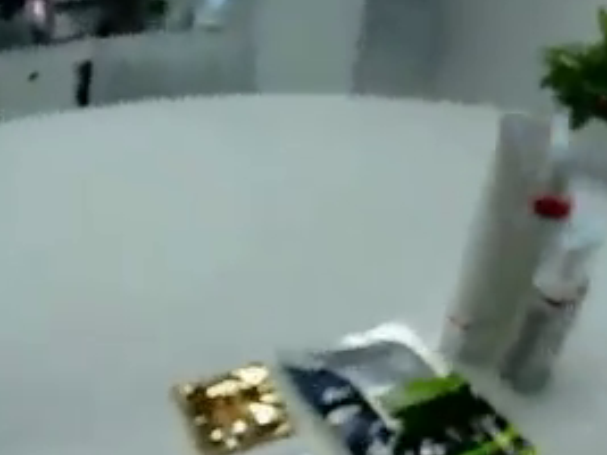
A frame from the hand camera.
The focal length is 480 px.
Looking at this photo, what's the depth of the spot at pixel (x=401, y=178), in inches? 27.9 in.
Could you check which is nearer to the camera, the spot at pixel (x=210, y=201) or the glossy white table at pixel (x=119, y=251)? The glossy white table at pixel (x=119, y=251).
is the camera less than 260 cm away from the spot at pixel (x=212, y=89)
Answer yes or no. Yes.
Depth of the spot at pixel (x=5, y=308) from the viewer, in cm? 35.2 cm.
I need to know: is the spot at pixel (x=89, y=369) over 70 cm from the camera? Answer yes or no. No.
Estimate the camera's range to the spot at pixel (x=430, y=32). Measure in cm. 301.5 cm.
